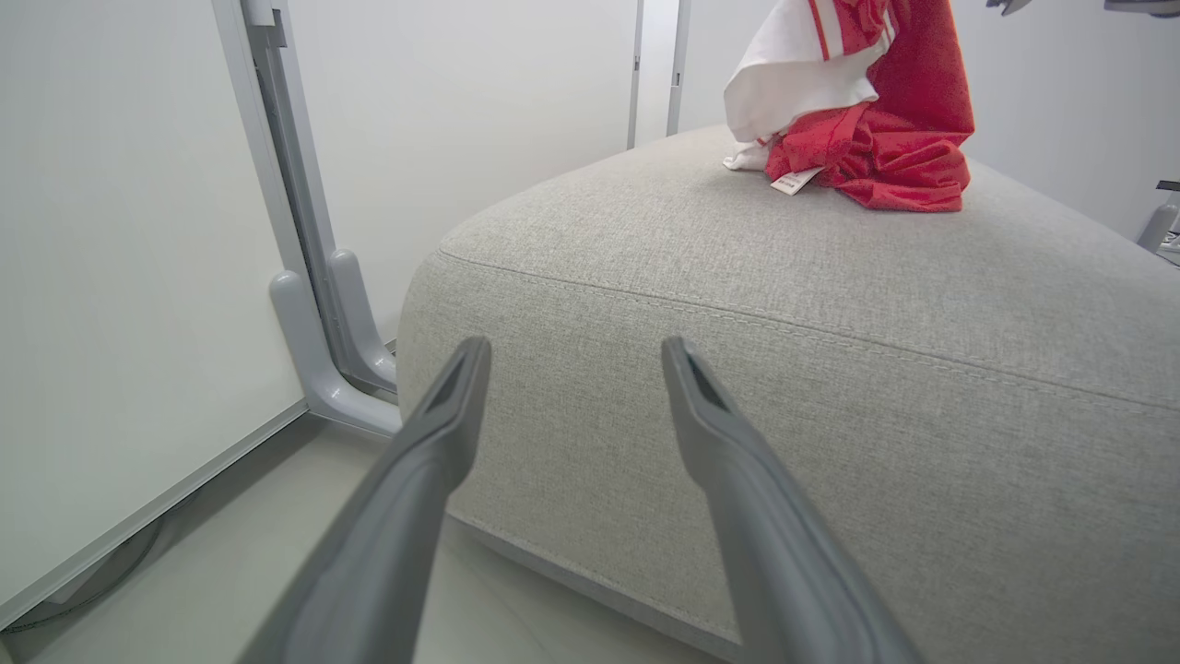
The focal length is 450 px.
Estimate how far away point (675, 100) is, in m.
1.329
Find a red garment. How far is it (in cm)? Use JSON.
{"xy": [882, 144], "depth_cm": 29.9}
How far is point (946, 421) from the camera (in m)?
0.194
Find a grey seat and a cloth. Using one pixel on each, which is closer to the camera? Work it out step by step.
Grey seat: pixel (940, 349), depth ≈ 20.2 cm
Cloth: pixel (845, 90), depth ≈ 29.2 cm
Compare the depths: 20.2 < 29.2
Closer to the camera: grey seat
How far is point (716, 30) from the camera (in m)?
1.195
